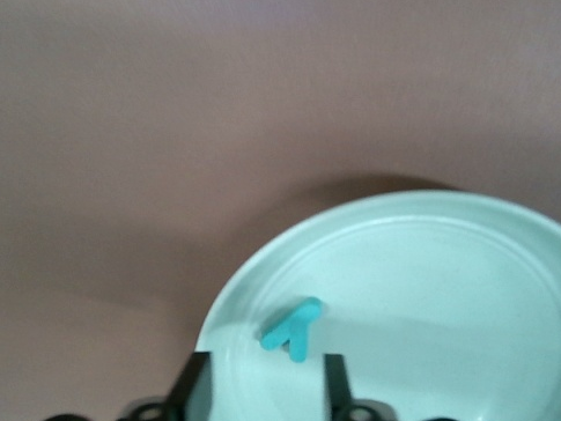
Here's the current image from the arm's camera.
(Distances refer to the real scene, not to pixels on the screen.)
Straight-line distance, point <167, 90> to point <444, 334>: 17 centimeters.
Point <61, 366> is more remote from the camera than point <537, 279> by 5 centimeters.
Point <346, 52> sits 18 centimeters from the camera.
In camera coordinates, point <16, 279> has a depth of 22 centimeters.
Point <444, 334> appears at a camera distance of 21 centimeters.
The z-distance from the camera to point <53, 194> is 21 centimeters.
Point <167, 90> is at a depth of 19 centimeters.
